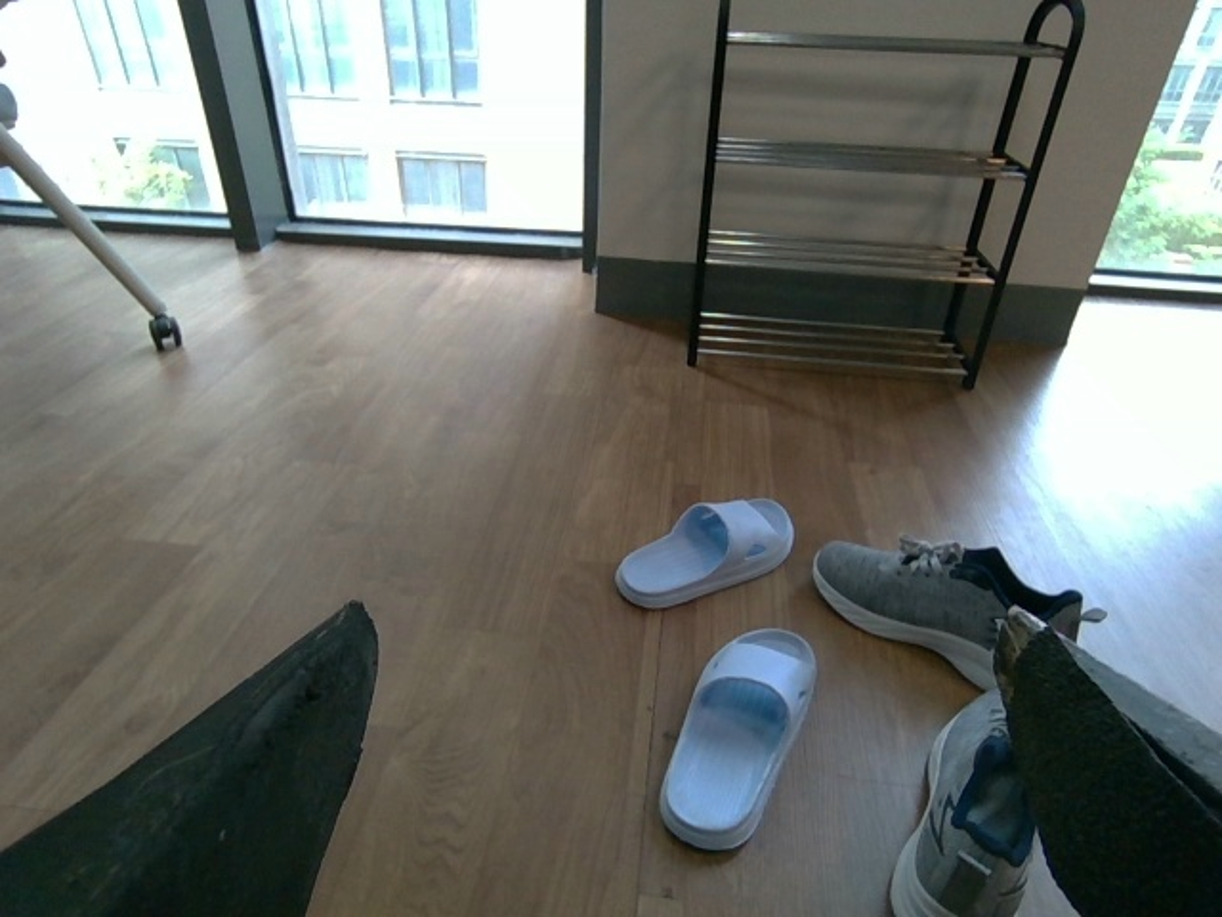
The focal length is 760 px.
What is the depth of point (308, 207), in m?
2.055
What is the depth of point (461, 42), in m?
1.829
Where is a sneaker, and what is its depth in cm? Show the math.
Pixel: (944, 597)
Opposite edges: (928, 648), (977, 549)
Size in pixels = sqrt((977 - 928)^2 + (648 - 549)^2) = 110 px
Physical size: about 10.8 cm
Depth = focal length * physical size / size in pixels = 760 * 10.8 / 110 = 74.6 cm
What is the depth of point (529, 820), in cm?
60.5
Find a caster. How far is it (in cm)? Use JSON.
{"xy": [163, 325], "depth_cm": 138.3}
